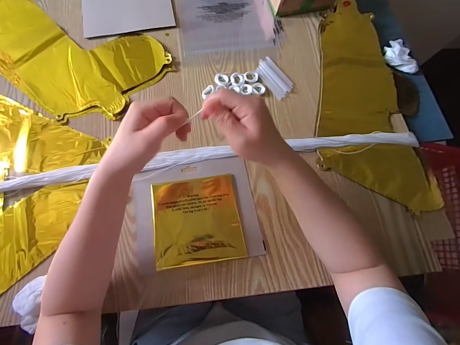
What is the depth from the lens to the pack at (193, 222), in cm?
40.4
